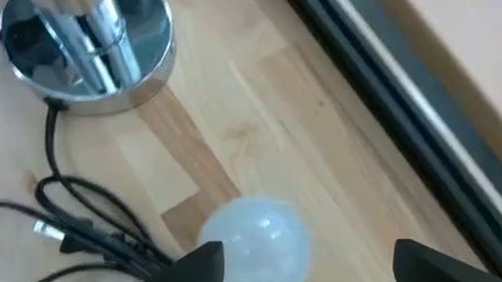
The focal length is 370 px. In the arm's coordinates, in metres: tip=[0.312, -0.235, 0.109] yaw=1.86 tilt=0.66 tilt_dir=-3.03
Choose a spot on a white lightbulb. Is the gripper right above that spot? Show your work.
White lightbulb: pixel (257, 262)
Going straight down, the gripper lands at: (289, 269)
Gap right in the image ≈ -0.014 m
Gap up in the image ≈ 0.003 m
Image right, in the arm's axes = (cos(yaw), sin(yaw)) = (cos(1.86), sin(1.86)) = (-0.285, 0.958)
Image up, in the arm's axes = (-sin(yaw), cos(yaw)) = (-0.958, -0.285)
Move = gap right * image right + gap up * image up = -0.014 * (-0.285, 0.958) + 0.003 * (-0.958, -0.285) = (0.001, -0.014) m
Target = tip + move = (0.312, -0.235) + (0.001, -0.014) = (0.313, -0.249) m
Distance to move = sqrt(0.001^2 + (-0.014)^2) = 0.014 m
Lined up (within 0.02 m)? 0.014 < 0.02, so yes
